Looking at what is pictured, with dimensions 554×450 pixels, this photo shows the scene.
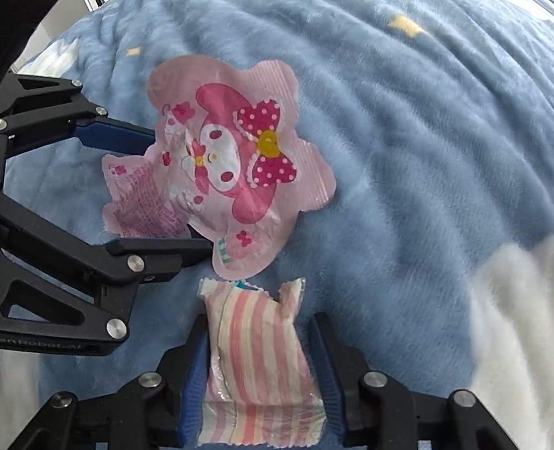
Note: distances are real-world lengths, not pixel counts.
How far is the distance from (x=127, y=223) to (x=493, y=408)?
0.625 ft

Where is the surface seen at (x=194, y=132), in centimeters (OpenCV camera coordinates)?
(-3.6, -4.1, 12.7)

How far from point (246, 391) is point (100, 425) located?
0.177 feet

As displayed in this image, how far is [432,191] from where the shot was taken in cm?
12.7

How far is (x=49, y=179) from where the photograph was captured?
6.45 inches

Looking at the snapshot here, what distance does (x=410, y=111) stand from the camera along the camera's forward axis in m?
0.15

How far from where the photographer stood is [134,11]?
0.27m

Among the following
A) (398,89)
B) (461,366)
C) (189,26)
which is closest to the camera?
(461,366)

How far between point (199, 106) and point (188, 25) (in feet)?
0.53

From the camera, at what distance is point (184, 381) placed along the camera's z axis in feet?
0.23

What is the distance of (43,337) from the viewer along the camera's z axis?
0.213 ft

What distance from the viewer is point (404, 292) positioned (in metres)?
0.11

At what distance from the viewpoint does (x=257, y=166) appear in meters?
0.13

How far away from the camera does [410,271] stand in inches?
4.46

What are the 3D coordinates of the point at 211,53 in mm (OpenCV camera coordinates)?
(-44, -121, 187)

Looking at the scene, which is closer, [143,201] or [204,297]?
[204,297]

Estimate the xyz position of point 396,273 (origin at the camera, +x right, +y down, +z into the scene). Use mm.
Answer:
(48, 19, 113)

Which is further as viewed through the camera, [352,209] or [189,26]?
[189,26]

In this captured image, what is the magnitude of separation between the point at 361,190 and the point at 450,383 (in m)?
0.09

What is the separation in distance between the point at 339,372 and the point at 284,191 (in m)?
0.08

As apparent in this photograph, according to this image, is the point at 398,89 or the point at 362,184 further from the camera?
the point at 398,89

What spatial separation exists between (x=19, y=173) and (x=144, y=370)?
0.19 meters

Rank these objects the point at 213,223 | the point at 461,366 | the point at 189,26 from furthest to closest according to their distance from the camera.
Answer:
1. the point at 189,26
2. the point at 213,223
3. the point at 461,366
